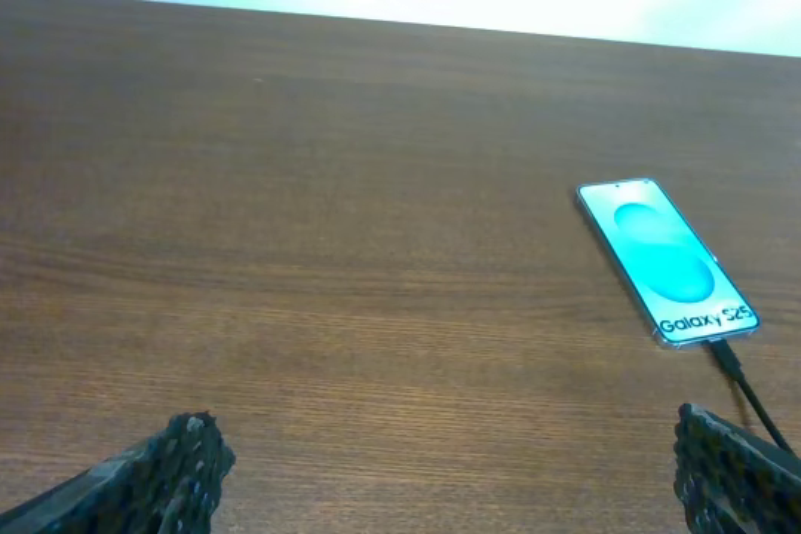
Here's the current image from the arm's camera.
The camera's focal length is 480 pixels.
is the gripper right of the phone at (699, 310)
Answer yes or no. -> no
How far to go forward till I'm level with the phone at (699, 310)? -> 7.6 inches more.
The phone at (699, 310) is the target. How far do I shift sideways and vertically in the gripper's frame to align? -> Shift 6.1 inches right and 3.4 inches down.
